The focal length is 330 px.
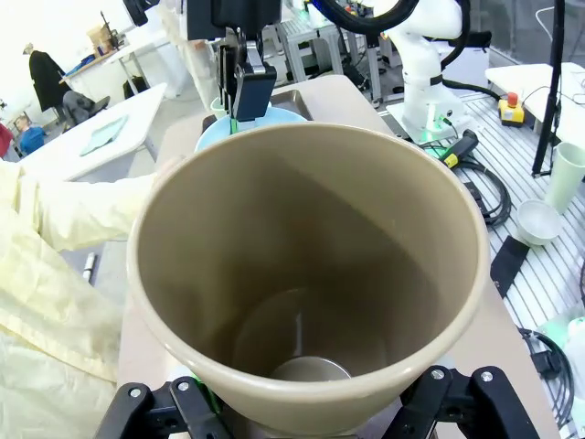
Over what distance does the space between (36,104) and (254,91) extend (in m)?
6.248

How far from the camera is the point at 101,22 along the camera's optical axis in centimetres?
330.1

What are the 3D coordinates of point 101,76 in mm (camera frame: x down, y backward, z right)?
(-1875, -3442, -2407)

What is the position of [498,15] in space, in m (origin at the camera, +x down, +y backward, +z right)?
(-2.282, -2.588, 2.265)

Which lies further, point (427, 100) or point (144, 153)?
point (144, 153)

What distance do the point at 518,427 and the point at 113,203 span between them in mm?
520

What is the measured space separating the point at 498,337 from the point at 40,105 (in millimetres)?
5945

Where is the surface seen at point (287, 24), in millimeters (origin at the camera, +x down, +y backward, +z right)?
(-1529, -2224, -30)

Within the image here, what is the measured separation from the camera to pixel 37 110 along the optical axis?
4335 mm

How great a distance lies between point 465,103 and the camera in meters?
0.977

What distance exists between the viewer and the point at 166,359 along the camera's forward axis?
452mm

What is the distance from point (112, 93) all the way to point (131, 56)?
0.766 metres

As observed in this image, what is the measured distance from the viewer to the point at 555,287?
1.650ft

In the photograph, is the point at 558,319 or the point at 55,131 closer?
the point at 558,319

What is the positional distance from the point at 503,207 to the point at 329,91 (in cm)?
56.6

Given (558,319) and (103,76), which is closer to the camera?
(558,319)

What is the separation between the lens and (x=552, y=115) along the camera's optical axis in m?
0.491

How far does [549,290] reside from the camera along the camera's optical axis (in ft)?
1.656

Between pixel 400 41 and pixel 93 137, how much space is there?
1205 mm

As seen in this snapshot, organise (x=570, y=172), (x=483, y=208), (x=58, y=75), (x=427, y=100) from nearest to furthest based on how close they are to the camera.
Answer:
(x=570, y=172)
(x=483, y=208)
(x=427, y=100)
(x=58, y=75)

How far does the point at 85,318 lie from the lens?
465 mm

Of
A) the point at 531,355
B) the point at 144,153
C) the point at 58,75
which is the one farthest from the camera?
the point at 58,75

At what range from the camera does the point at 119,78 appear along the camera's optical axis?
137.65 inches
